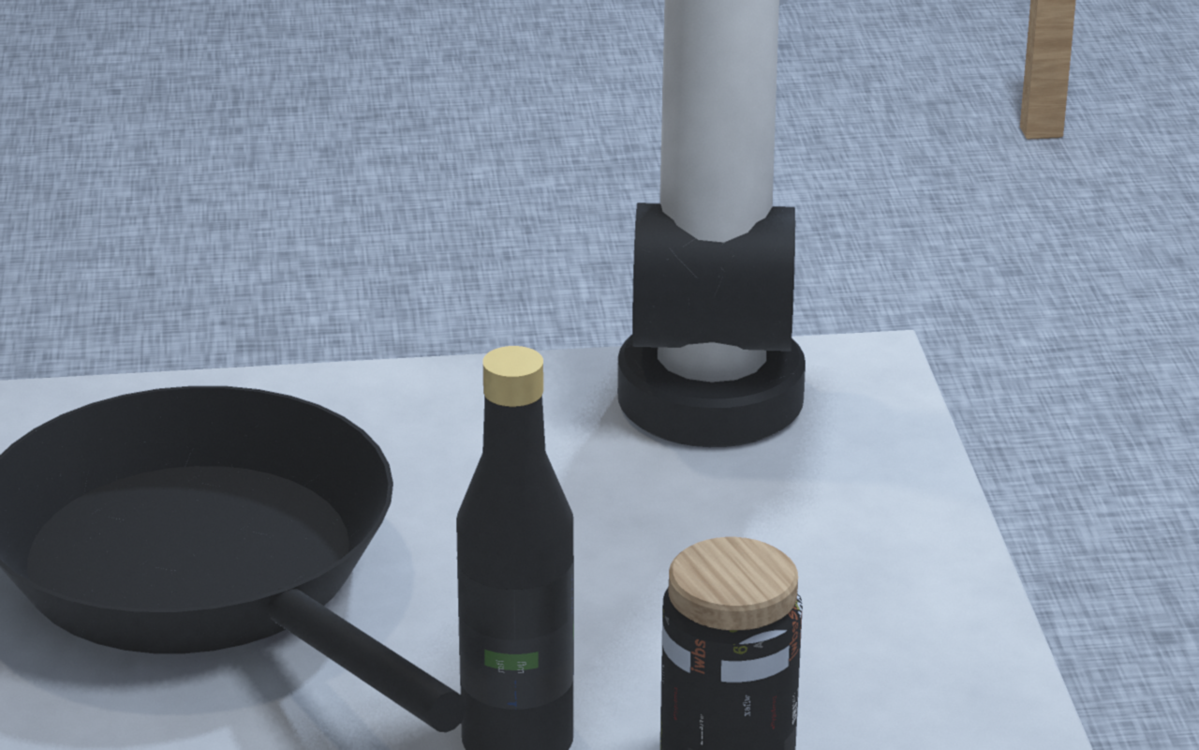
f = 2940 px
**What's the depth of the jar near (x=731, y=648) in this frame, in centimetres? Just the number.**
147

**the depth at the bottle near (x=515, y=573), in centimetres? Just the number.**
148

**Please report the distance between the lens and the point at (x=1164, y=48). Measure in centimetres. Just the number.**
424

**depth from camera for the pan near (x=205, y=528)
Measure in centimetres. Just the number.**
173

